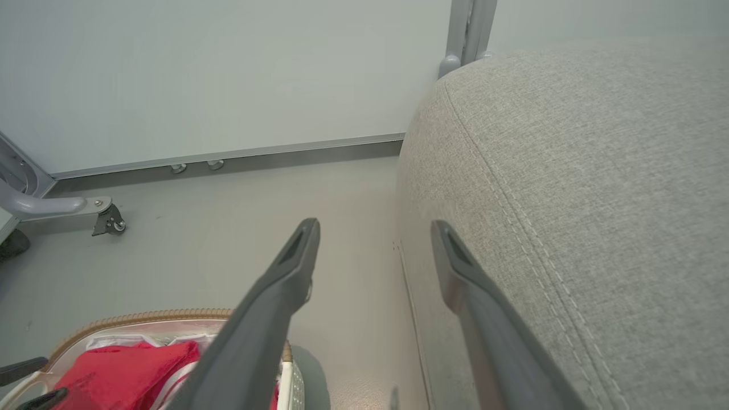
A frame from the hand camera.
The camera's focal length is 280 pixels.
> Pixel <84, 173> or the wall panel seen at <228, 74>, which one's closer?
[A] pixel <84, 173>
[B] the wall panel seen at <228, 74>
[B]
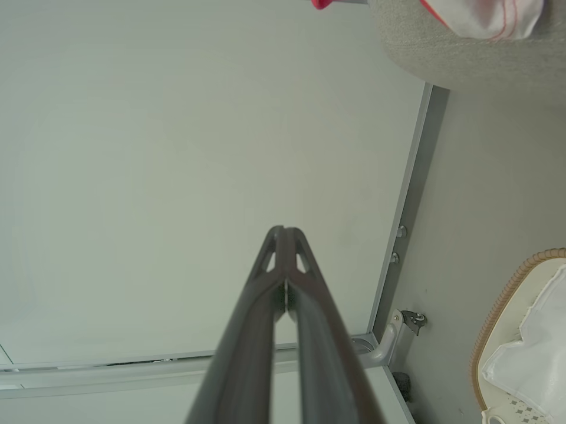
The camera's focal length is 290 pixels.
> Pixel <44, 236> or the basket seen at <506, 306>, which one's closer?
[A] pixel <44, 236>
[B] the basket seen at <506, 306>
[B]
